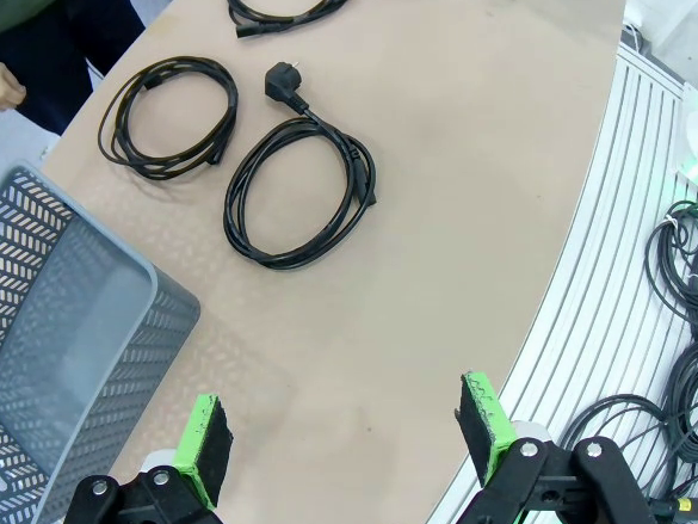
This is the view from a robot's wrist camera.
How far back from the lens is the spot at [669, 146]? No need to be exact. 61 cm
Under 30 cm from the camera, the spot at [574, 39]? no
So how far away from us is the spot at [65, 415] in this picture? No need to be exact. 38 cm
